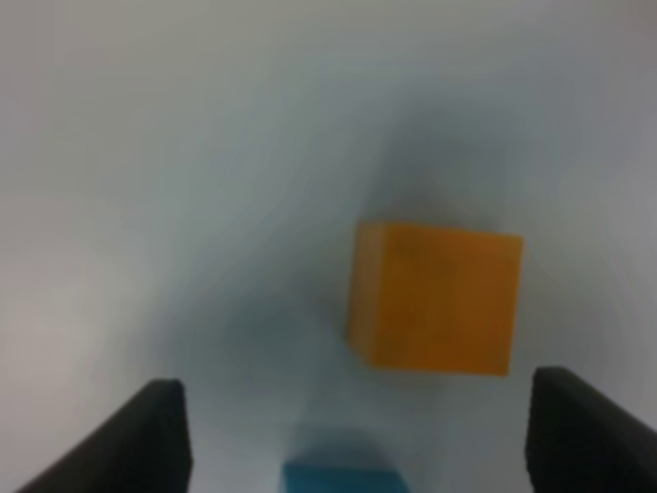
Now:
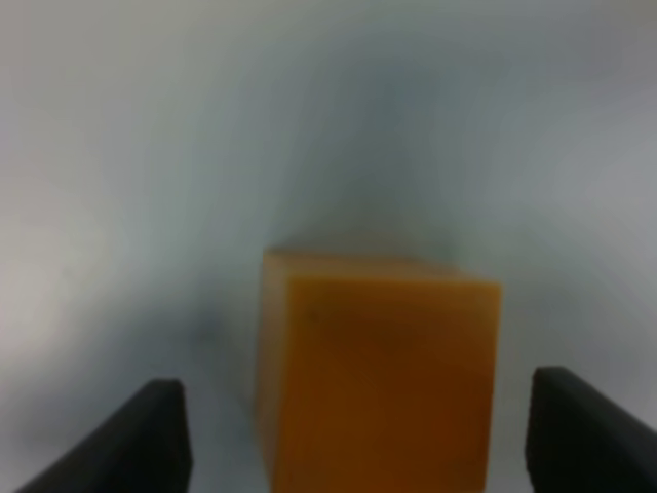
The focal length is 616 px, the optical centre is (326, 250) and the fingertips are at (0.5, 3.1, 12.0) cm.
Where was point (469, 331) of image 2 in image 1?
[500, 265]
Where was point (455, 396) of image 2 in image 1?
[489, 306]
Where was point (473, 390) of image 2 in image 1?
[502, 304]
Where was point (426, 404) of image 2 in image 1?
[470, 309]
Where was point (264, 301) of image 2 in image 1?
[357, 256]
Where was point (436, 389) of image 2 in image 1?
[477, 301]
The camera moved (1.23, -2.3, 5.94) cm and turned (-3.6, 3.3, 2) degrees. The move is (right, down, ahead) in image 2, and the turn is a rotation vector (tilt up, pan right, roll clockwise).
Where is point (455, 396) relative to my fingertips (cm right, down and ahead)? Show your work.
Match in image 1: (489, 306)
Lens distortion: small
Corrected for the turn = (489, 306) rotated by (3.6, -3.3, -2) degrees = (452, 262)
Parallax in y = 262 - 396 = -134 px
Pixels from centre = 262 - 250 = 12 px
Depth = (focal length * move down - pixels from centre * move ahead) / parallax = (616 * (-2.3) - 12 * 5.94) / (-134) = (-1416.8 - 71.28) / (-134) = -1488.08 / (-134) = 11.1 cm
Right of the camera = (x - centre x) * depth / focal length = (455 - 326) * 11.1 / 616 = 2.3 cm
Down from the camera = (y - centre y) * depth / focal length = (396 - 250) * 11.1 / 616 = 2.6 cm
Offset = (right, down, depth) - fingertips = (2.3, 2.6, 11.1) - (0.5, 3.1, 12.0) = (1.8, -0.5, -0.9) cm
Between the fingers? yes
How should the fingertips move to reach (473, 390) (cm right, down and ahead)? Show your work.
Match in image 1: (502, 304)
Lens distortion: small
Corrected for the turn = (502, 304) rotated by (3.6, -3.3, -2) degrees = (465, 259)
Parallax in y = 259 - 390 = -131 px
Pixels from centre = 259 - 250 = 9 px
Depth = (focal length * move down - pixels from centre * move ahead) / parallax = (616 * (-2.3) - 9 * 5.94) / (-131) = (-1416.8 - 53.46) / (-131) = -1470.26 / (-131) = 11.2 cm
Right of the camera = (x - centre x) * depth / focal length = (473 - 326) * 11.2 / 616 = 2.7 cm
Down from the camera = (y - centre y) * depth / focal length = (390 - 250) * 11.2 / 616 = 2.5 cm
Offset = (right, down, depth) - fingertips = (2.7, 2.5, 11.2) - (0.5, 3.1, 12.0) = (2.2, -0.6, -0.8) cm
Between the fingers? maybe
